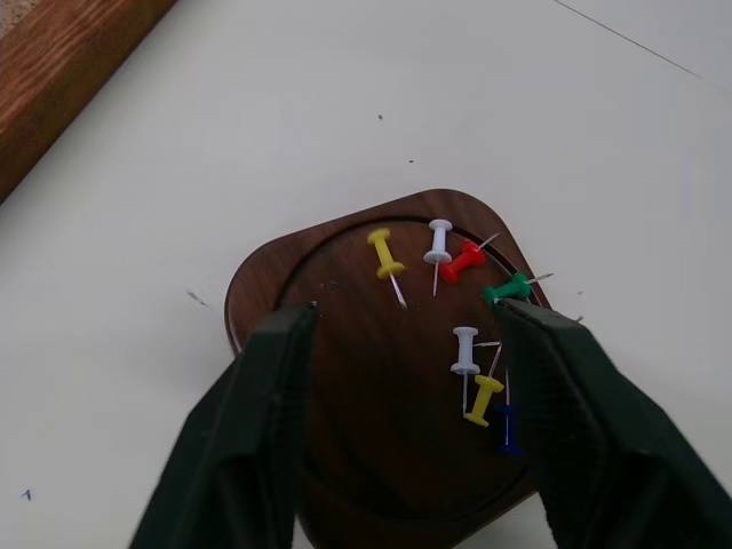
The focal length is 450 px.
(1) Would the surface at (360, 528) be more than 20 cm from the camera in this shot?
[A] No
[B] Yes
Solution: A
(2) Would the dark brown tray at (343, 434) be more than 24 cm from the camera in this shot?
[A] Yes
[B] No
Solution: B
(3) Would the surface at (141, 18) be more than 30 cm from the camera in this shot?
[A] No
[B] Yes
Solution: A
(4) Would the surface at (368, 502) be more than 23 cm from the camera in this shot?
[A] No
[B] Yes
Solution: A
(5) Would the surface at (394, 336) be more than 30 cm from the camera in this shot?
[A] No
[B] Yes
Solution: A
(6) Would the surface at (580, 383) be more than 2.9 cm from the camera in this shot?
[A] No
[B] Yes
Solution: B
